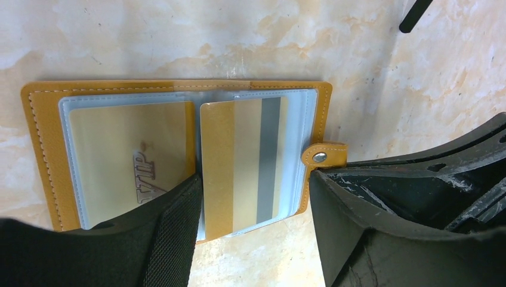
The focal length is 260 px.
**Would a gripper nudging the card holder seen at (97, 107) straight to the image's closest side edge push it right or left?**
Left.

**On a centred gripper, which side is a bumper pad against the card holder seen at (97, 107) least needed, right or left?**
Right.

